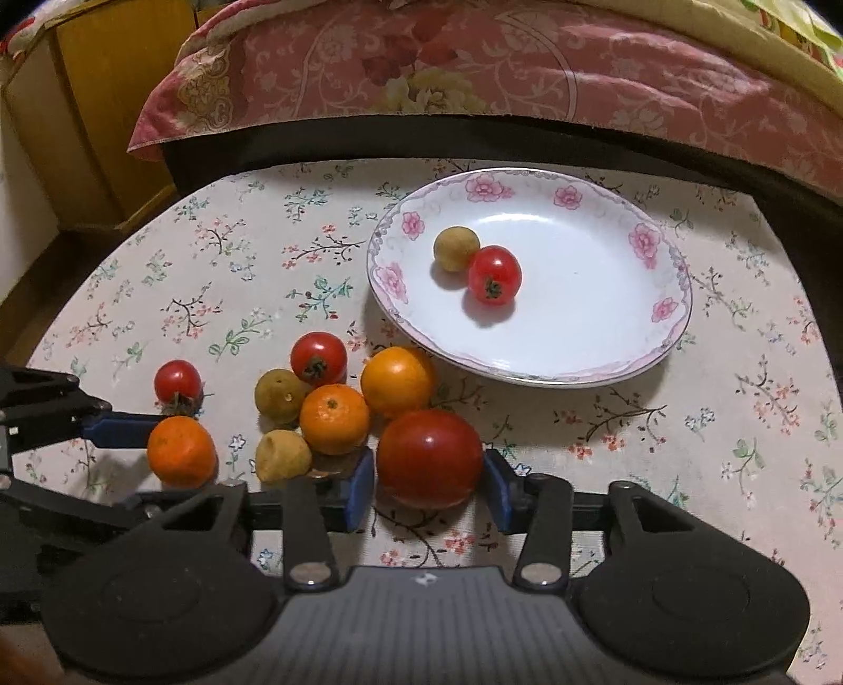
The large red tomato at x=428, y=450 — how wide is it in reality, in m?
about 0.038 metres
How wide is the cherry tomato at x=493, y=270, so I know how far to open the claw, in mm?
about 28 millimetres
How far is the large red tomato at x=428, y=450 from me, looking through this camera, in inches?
about 5.2 inches
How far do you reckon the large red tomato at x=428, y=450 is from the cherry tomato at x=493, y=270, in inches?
about 4.1 inches
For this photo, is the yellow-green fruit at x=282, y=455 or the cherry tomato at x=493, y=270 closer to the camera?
the yellow-green fruit
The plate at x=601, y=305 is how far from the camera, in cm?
about 20.7 centimetres
